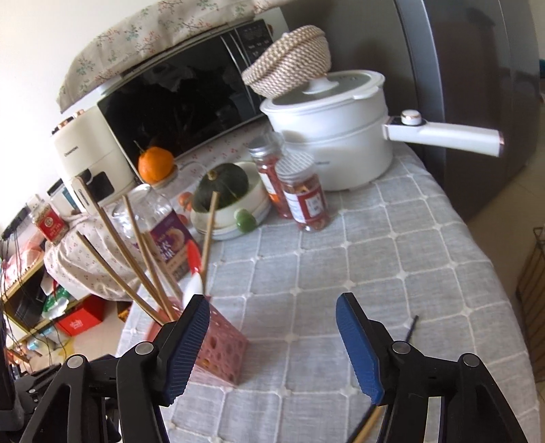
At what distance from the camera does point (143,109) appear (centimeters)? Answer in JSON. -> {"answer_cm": 49.6}
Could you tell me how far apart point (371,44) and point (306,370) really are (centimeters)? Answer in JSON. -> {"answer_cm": 65.1}
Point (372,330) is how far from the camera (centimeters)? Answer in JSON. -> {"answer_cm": 8.5}
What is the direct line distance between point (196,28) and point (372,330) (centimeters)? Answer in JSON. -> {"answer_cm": 62.4}
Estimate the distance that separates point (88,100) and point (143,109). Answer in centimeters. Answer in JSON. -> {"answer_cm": 30.3}
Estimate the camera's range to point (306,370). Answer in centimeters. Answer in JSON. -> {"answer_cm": 25.4}
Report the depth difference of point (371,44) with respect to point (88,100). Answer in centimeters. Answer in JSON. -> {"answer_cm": -11.3}
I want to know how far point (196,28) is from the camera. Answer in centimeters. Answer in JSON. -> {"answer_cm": 41.0}
